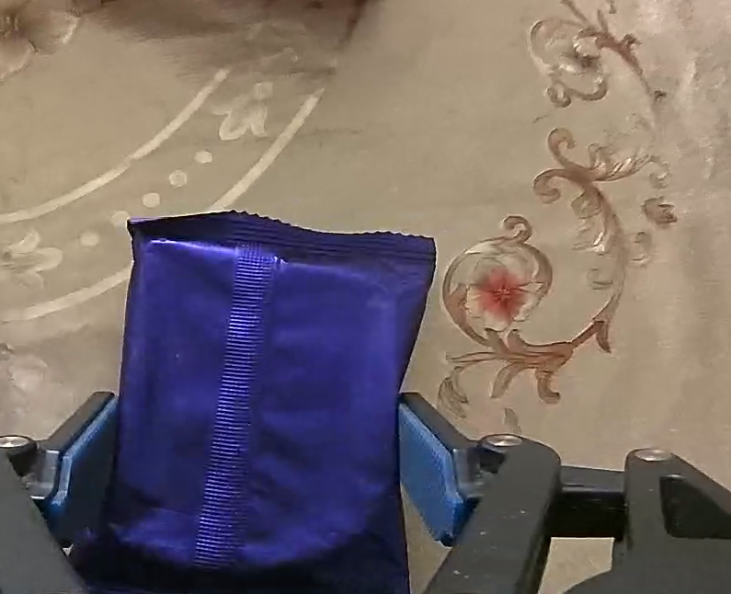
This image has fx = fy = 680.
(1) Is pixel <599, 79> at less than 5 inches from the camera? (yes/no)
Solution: No.
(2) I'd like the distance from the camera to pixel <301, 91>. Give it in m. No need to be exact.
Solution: It's about 0.21 meters away.
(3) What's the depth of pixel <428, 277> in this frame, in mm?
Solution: 147 millimeters.
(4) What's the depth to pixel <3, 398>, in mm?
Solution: Close to 161 millimeters.
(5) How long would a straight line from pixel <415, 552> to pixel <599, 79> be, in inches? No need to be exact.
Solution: Estimated: 7 inches.
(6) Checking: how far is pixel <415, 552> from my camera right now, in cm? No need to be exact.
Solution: It's roughly 16 centimeters from the lens.
